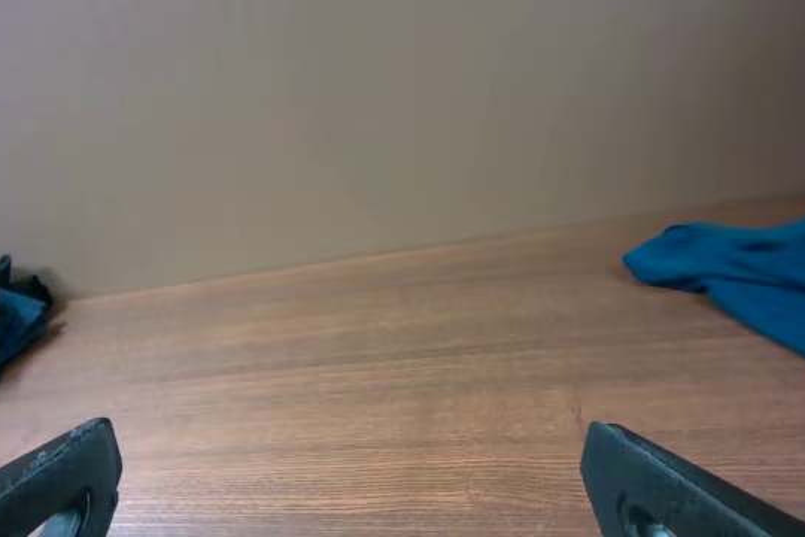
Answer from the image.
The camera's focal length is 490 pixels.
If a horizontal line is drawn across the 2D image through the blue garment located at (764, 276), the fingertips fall below it.
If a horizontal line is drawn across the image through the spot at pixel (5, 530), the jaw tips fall above it.
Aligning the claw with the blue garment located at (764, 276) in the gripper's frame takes 330 millimeters to the right and 101 millimeters down.
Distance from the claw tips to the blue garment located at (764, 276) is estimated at 450 millimeters.
